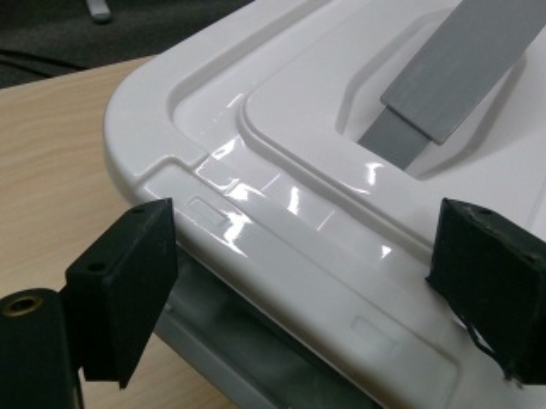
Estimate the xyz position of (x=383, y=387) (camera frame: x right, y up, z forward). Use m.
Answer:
(0.024, -0.039, 0.079)

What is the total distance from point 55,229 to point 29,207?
26 millimetres

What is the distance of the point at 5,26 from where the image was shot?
1.34 m

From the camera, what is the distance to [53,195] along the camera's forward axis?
0.25m

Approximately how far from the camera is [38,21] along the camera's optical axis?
1.38 m

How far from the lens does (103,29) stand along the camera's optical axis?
4.590 ft

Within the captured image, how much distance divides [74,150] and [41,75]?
1.19 m

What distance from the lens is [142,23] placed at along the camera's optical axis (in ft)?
4.79

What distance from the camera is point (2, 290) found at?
0.687ft

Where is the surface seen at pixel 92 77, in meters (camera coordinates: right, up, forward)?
(-0.157, 0.111, 0.321)

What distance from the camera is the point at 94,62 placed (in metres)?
1.29

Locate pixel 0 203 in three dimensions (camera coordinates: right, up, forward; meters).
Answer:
(-0.178, 0.001, 0.240)

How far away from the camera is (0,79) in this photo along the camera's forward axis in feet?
3.88

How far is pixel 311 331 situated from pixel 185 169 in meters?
0.06

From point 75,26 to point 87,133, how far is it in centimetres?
140.4

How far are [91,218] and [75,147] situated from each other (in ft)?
0.22

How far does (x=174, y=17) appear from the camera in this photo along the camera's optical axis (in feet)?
4.95
